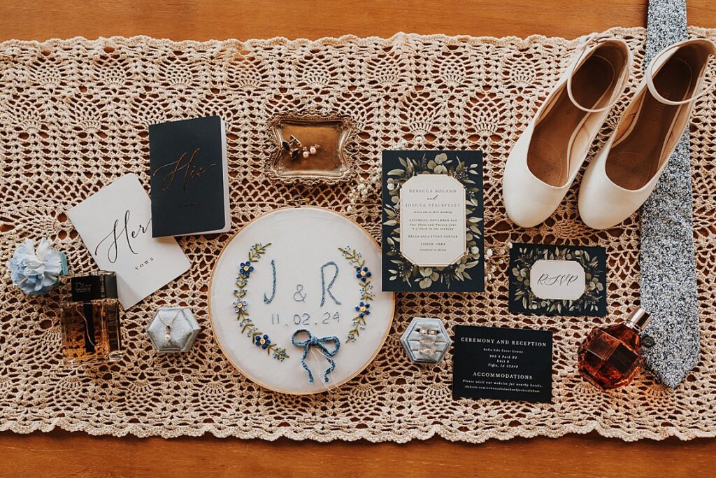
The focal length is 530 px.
* **camera depth of the navy vow book located at (x=189, y=178):** 26.2 inches
* **the white vow book located at (x=127, y=239) camera range:** 26.7 inches
* **the wedding invitation card located at (x=433, y=220) camera distance:** 25.6 inches
* **range the white bridal flat shoe located at (x=563, y=130) to the surface at (x=39, y=318):** 28.1 inches
